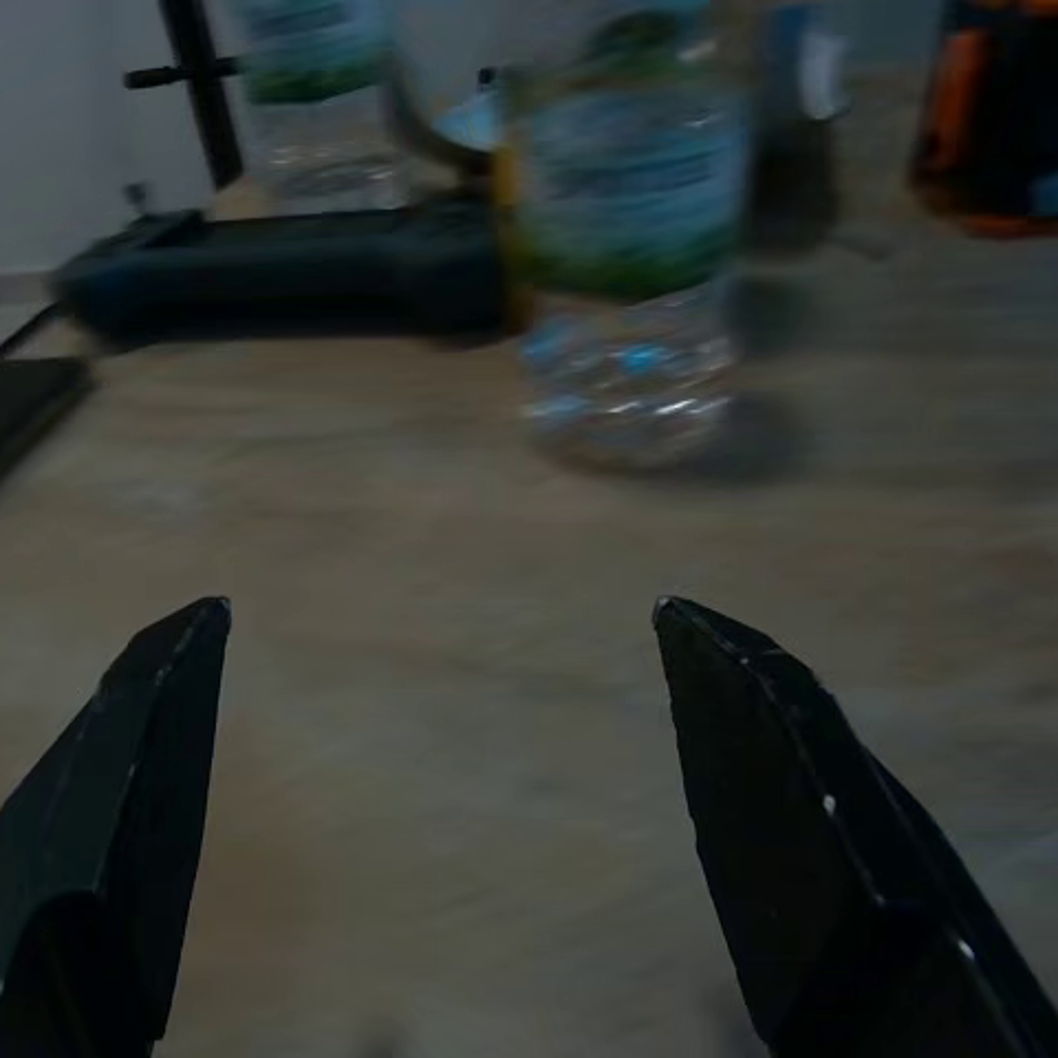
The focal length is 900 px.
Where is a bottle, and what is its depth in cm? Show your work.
Location: (624, 120)
Endpoints: (512, 233), (735, 233)
Apparent size = 735 - 512 = 223 px
Physical size ~ 5.9 cm
Distance from the camera = focal length * physical size / apparent size = 900 * 5.9 / 223 = 23.8 cm
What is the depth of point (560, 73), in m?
0.214
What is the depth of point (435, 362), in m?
0.349
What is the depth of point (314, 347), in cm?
37.6
